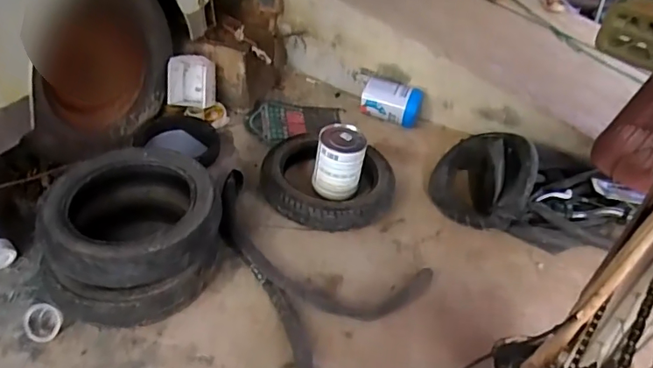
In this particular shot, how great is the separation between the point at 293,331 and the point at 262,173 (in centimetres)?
47.5

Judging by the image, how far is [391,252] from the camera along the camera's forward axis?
1.293 m

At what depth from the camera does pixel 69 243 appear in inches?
38.02

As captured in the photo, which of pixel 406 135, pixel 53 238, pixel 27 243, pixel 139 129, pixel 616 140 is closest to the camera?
pixel 53 238

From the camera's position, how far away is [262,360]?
1030 millimetres

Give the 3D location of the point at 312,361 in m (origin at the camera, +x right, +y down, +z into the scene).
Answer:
(-0.027, 0.357, 1.022)

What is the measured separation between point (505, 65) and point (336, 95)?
0.599 m

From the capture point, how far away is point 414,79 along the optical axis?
1.695 meters

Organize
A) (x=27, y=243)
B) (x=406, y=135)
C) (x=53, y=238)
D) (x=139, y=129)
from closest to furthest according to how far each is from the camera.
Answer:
(x=53, y=238), (x=27, y=243), (x=139, y=129), (x=406, y=135)

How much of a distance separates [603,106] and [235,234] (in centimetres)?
128.7

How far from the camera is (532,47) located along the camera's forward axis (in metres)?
1.930

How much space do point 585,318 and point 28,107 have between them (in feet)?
3.640

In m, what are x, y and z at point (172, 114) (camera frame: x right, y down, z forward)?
(-0.498, -0.224, 1.634)

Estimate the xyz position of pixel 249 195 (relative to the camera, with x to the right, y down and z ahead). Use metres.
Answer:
(-0.210, 0.032, 1.388)

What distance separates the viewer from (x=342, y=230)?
130.2 centimetres

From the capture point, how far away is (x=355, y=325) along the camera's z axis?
108.8 cm

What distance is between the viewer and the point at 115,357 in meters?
1.016

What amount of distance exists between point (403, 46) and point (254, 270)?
2.962 feet

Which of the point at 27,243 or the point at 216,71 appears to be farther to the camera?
the point at 216,71

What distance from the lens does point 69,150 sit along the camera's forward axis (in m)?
1.336

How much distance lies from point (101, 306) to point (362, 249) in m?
0.621

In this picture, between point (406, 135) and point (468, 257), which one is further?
point (406, 135)

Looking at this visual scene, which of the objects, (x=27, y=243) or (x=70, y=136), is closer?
(x=27, y=243)
